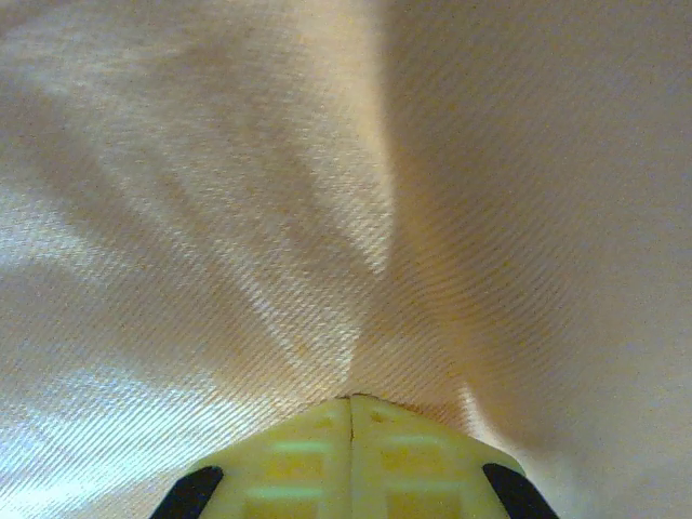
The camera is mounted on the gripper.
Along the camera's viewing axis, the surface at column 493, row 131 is 6.7 centimeters out.
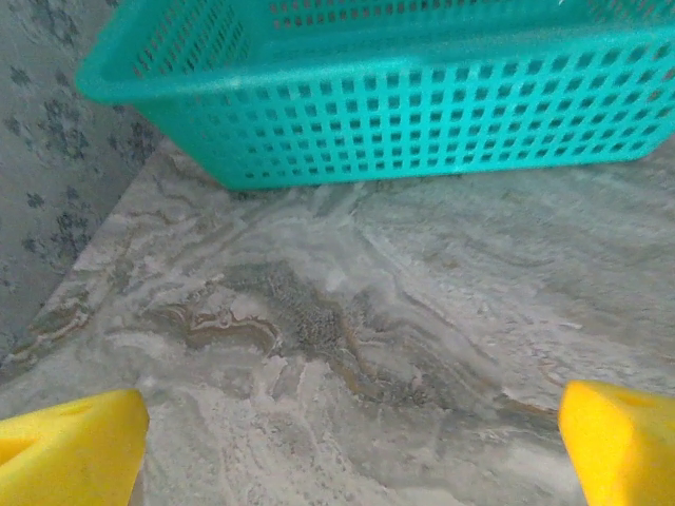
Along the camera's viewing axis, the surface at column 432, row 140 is 23.2 centimeters out.
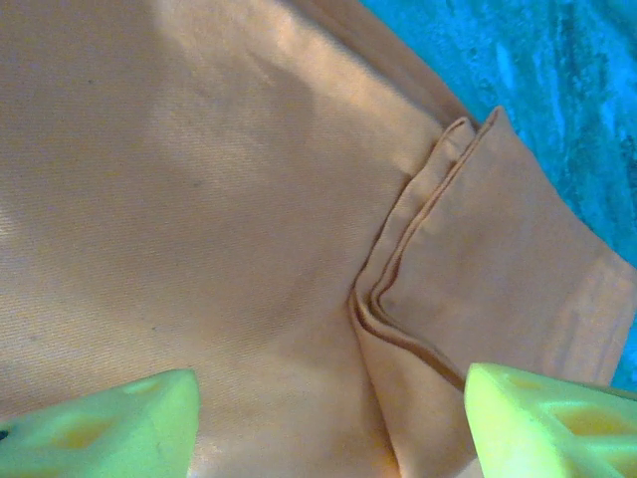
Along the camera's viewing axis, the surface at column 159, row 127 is 16.9 centimeters out.
